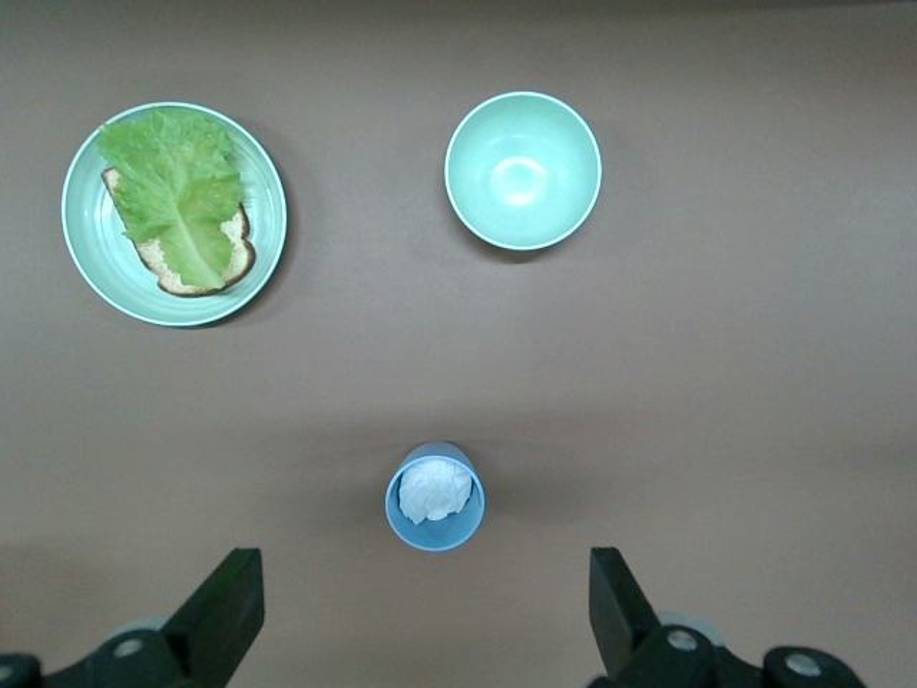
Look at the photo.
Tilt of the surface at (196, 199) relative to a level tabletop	21 degrees
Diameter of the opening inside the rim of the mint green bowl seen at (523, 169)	13 cm
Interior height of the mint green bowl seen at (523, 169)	4 cm
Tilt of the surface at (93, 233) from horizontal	20 degrees
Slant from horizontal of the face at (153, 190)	9 degrees
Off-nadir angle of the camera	4 degrees
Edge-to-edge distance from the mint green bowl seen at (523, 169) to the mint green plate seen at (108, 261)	15 cm
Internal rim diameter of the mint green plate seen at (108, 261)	19 cm
